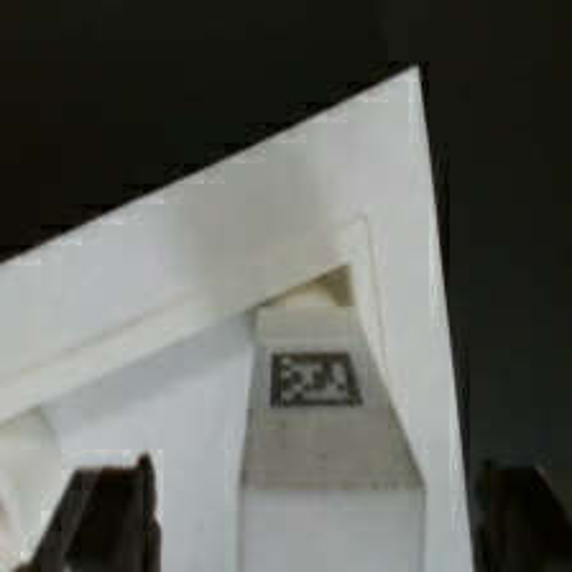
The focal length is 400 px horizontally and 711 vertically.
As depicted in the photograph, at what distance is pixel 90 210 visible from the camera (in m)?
0.149

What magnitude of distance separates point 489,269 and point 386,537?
10.9cm

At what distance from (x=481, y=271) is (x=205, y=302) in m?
0.103

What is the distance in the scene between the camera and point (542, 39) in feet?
0.475

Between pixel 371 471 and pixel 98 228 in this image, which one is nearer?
pixel 371 471

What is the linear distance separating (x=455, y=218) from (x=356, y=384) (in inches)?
3.16

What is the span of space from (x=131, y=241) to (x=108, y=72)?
4.3cm

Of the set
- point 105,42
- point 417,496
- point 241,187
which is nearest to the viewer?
point 417,496

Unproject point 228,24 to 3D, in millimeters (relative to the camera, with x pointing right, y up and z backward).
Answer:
(-22, 51, -143)

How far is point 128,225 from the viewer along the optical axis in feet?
0.405

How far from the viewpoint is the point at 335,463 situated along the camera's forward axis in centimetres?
7.1

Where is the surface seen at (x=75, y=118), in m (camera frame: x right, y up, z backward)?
(-0.077, 0.033, -0.145)

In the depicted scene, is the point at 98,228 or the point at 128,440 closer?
the point at 98,228

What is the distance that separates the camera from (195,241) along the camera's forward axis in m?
0.124

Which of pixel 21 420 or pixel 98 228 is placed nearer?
pixel 98 228

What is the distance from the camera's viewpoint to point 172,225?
0.405 ft

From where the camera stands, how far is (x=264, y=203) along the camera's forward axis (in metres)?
0.123

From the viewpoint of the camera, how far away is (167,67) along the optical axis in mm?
144

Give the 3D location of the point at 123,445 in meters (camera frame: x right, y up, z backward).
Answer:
(-0.065, -0.036, -0.159)

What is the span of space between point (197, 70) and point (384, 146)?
6.8 centimetres

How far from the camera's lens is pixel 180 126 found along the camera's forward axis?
14.6 centimetres

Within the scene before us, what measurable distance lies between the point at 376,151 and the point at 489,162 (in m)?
0.054

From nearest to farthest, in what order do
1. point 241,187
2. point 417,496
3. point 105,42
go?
point 417,496 → point 241,187 → point 105,42
